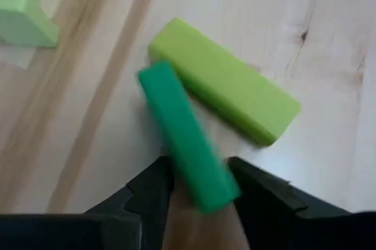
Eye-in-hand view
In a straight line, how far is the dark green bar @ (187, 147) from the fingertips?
2.6 centimeters
